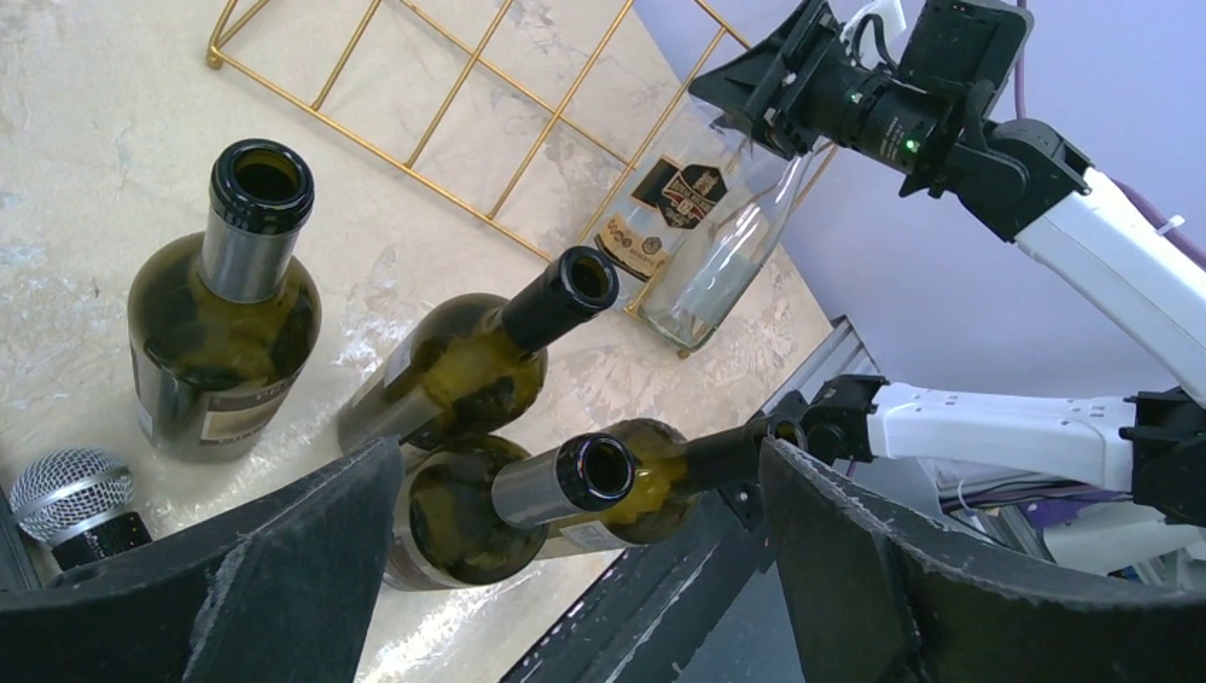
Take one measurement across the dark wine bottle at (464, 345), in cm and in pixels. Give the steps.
Physical size ≈ 7.1 cm
Edges: (430, 311), (527, 408)
Apparent size = √((527 - 430)² + (408 - 311)²) = 137 px
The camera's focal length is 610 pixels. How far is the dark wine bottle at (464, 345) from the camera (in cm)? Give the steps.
Distance = focal length · physical size / apparent size = 610 · 7.1 / 137 = 31.6 cm
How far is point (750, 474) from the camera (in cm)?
29.3
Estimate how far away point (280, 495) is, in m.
0.10
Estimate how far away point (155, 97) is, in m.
0.45
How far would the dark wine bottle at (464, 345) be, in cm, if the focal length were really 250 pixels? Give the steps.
Distance = focal length · physical size / apparent size = 250 · 7.1 / 137 = 13.0 cm
